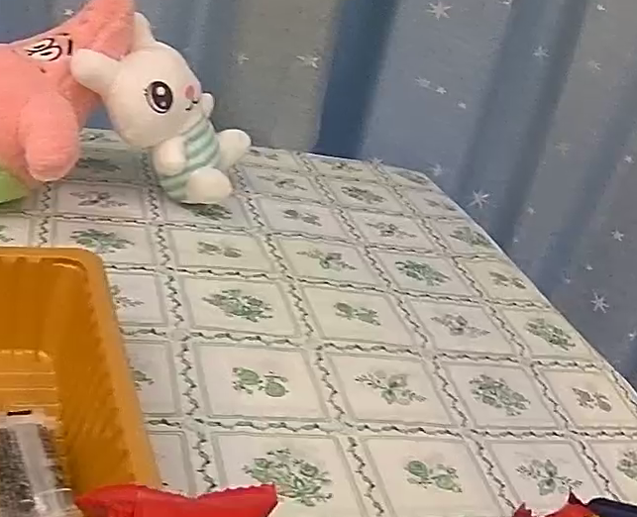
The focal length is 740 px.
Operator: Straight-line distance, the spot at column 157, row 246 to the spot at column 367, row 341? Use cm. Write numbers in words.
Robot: nineteen centimetres
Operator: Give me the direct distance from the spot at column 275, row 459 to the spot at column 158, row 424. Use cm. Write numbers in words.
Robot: eight centimetres
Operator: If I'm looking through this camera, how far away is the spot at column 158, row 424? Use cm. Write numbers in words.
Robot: forty-three centimetres
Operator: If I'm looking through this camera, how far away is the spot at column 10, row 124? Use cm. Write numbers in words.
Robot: fifty-six centimetres
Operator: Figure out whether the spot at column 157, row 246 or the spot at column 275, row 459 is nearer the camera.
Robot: the spot at column 275, row 459
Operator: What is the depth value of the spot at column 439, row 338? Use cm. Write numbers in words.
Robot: sixty-one centimetres
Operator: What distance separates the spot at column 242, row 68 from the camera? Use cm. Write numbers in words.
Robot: ninety-one centimetres
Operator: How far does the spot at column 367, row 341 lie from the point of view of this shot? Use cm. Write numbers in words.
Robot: fifty-seven centimetres
